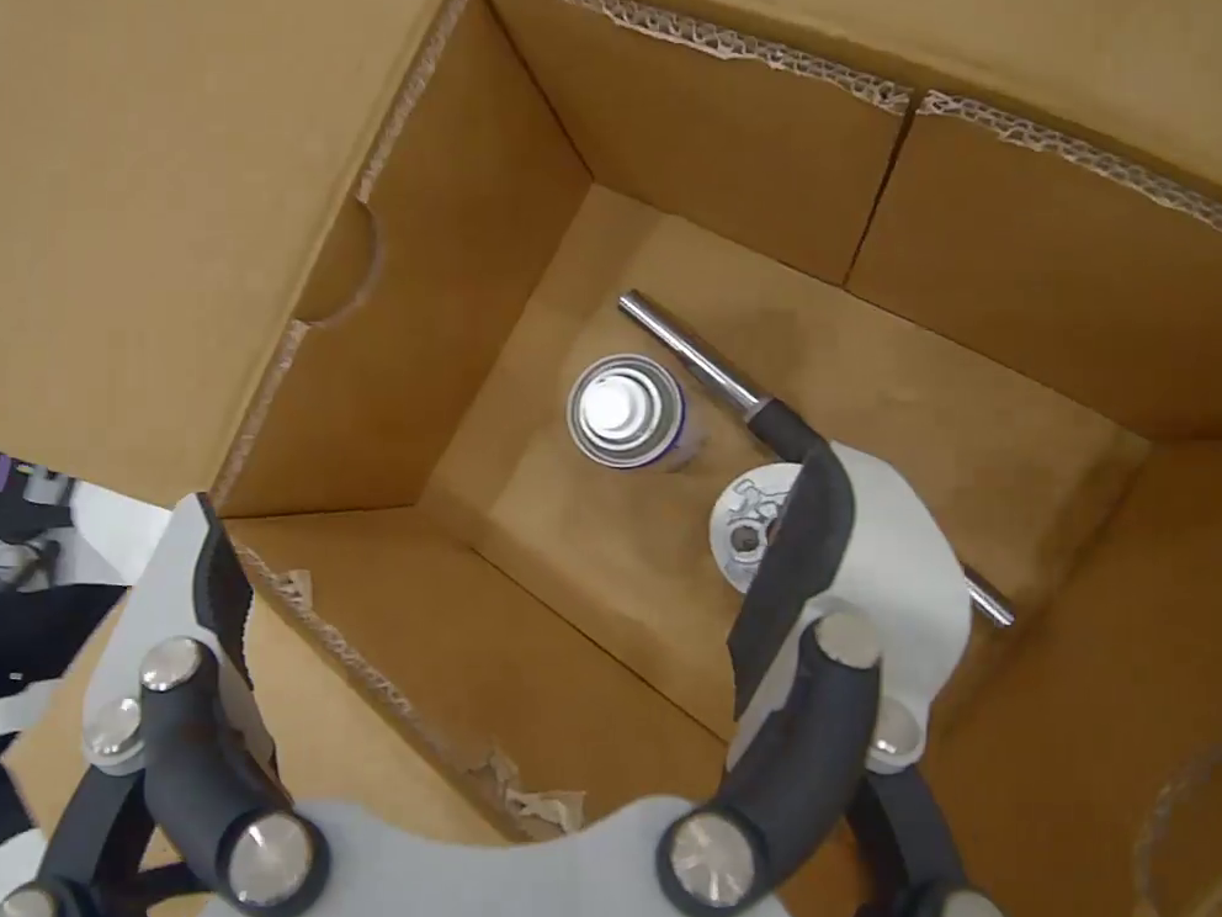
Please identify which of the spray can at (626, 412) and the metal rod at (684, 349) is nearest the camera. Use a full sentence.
Of the spray can at (626, 412) and the metal rod at (684, 349), the one in front from the camera's view is the spray can.
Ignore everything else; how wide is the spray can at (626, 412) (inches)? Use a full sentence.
The real width of the spray can at (626, 412) is roughly 1.8 in.
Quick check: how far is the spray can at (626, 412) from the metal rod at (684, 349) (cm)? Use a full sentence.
A straight line from the spray can at (626, 412) to the metal rod at (684, 349) would be 10.1 cm long.
